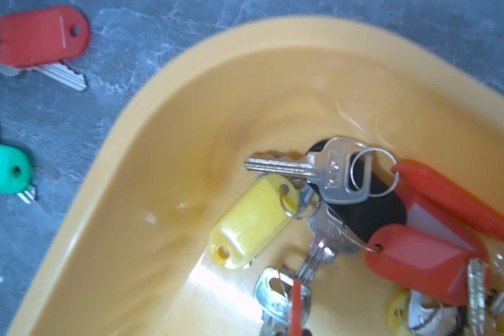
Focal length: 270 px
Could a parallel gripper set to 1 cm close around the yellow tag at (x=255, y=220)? No
